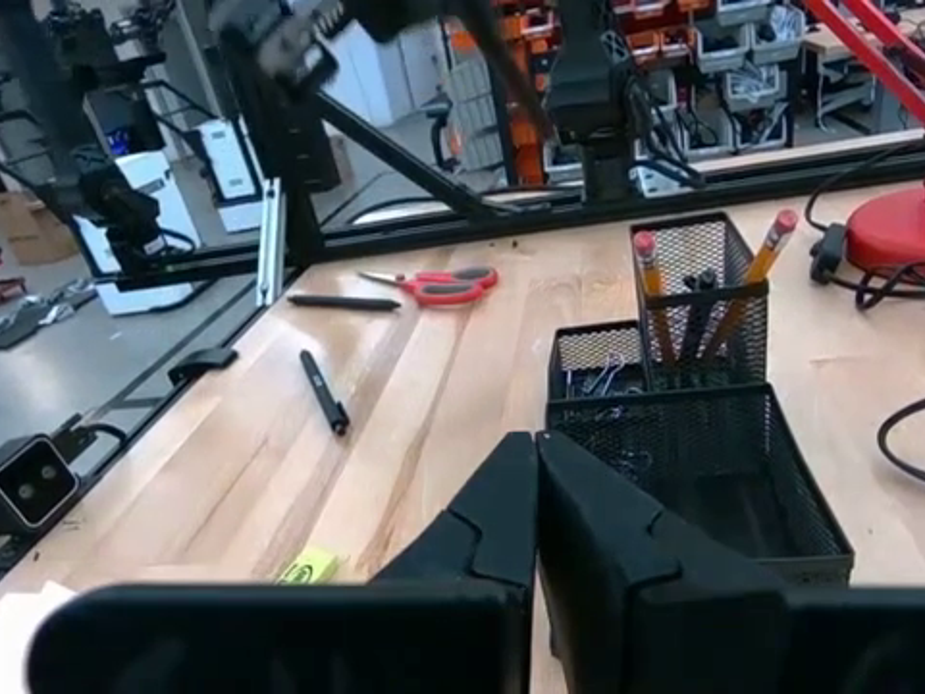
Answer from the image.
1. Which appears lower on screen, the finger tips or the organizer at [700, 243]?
The finger tips
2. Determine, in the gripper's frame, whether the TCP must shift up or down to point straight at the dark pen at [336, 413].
Down
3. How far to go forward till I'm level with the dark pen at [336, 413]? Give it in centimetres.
29.4 cm
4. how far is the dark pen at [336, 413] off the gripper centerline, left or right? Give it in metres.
Left 0.103 m
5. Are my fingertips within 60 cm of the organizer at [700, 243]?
Yes
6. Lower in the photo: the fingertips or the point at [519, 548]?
The point at [519, 548]
